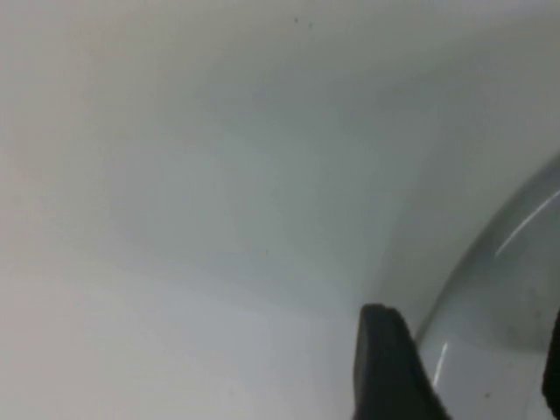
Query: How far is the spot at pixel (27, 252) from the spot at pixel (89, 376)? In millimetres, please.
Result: 38 mm
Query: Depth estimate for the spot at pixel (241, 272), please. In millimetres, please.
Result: 142 mm
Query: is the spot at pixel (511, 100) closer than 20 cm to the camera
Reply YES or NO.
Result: YES
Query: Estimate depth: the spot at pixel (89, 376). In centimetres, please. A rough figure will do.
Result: 14 cm
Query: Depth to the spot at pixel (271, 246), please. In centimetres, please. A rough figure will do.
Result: 14 cm
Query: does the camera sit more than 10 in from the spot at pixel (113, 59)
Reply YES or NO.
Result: NO
